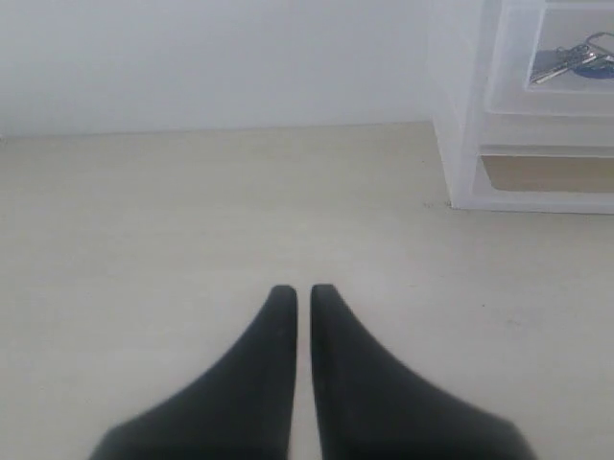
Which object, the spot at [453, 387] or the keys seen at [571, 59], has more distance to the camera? the keys seen at [571, 59]
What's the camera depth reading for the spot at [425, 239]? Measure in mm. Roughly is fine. about 446 mm
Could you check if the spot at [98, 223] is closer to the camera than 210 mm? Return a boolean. false
